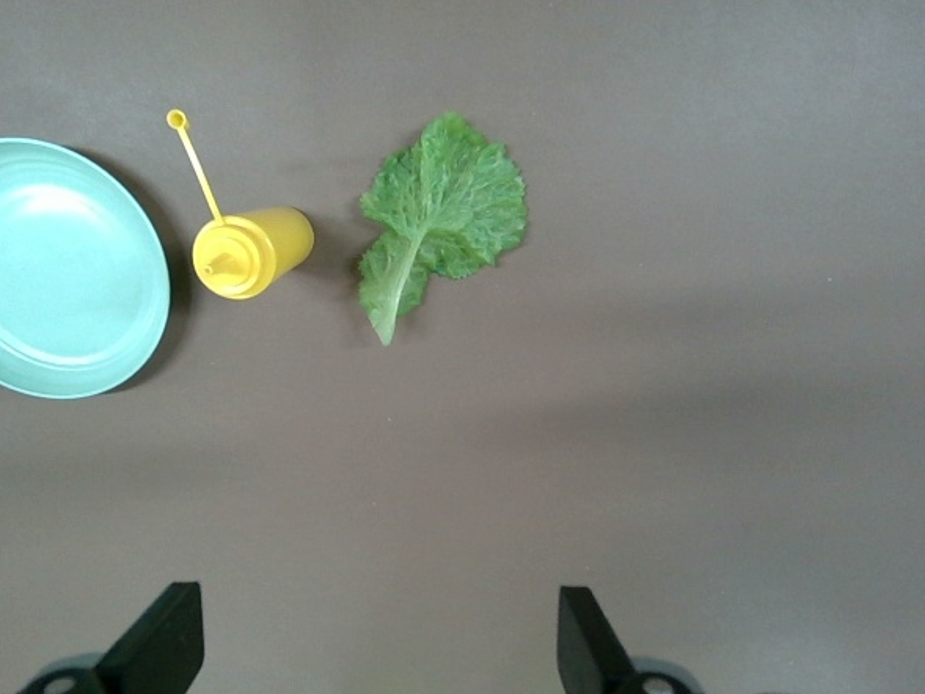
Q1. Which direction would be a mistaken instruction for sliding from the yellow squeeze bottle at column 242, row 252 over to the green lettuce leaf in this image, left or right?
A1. left

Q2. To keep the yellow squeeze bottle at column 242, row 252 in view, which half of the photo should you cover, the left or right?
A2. right

